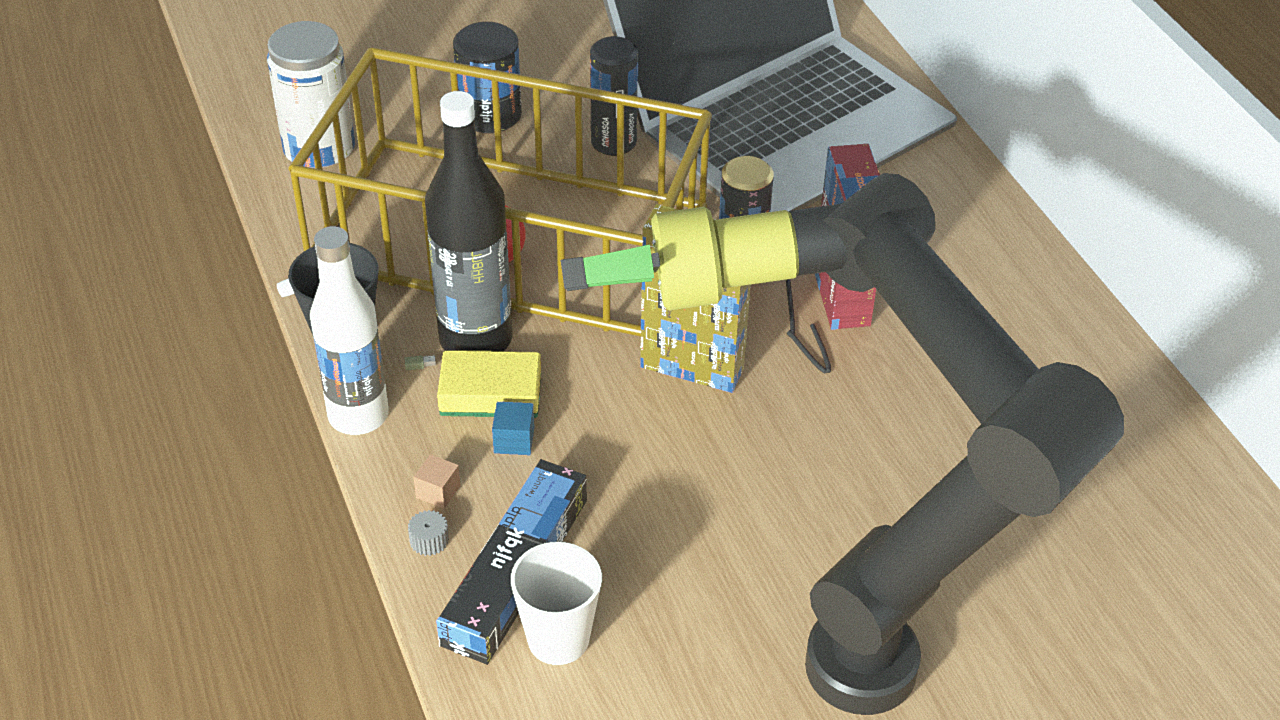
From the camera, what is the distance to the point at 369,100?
2.068 meters

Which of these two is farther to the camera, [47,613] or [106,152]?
[106,152]

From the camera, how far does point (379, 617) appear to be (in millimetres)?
2565

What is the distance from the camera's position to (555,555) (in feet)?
4.941

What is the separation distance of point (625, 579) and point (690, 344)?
0.261m

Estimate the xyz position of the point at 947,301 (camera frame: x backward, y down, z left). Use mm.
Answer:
(-1323, -44, -233)

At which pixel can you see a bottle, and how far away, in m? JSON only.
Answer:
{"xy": [346, 340], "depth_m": 1.609}

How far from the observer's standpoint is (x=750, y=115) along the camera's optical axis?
203.7 cm

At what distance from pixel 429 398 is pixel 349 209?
30.5 centimetres

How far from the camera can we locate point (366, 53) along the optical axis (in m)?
1.901

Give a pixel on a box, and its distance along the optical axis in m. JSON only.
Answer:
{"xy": [491, 571], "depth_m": 1.539}

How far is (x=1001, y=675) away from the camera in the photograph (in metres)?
1.517

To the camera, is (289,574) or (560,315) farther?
(289,574)

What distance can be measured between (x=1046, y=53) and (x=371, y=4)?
2.813 feet

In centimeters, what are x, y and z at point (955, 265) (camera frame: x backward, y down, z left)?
(-188.0, -10.2, -34.0)

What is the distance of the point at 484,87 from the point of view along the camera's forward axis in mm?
1975

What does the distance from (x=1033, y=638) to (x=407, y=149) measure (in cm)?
90.3

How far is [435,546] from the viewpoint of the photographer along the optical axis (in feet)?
5.234
